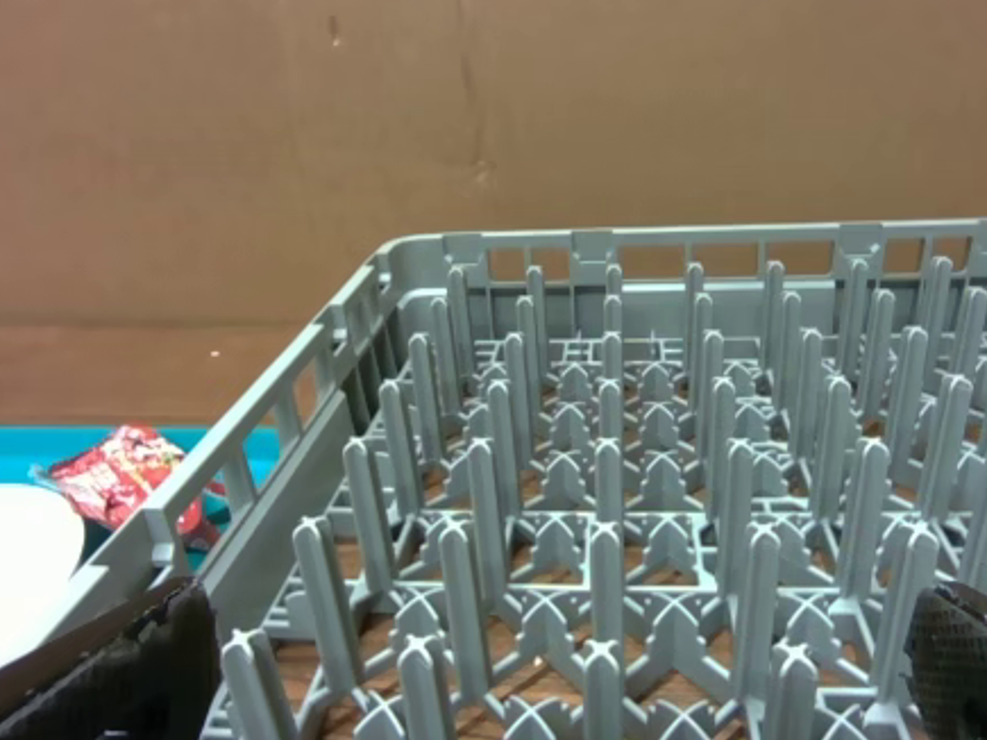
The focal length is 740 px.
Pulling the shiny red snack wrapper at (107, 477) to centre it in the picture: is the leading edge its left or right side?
right

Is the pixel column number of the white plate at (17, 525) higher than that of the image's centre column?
no

